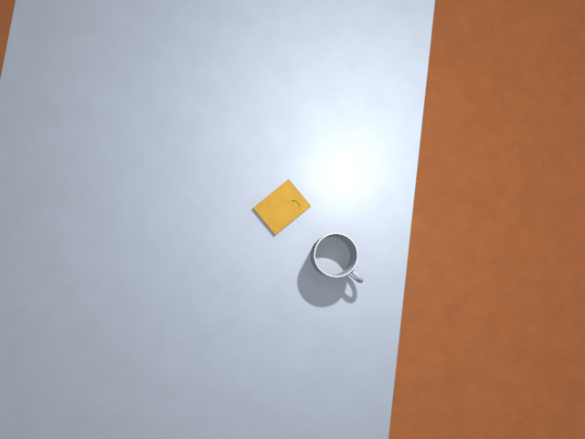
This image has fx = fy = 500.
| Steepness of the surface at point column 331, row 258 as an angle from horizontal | 0 degrees |
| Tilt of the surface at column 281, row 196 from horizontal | 0 degrees |
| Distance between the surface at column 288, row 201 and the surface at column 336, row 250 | 15.1 centimetres |
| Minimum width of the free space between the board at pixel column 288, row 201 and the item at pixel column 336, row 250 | 6.7 centimetres |
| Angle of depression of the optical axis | 84 degrees |
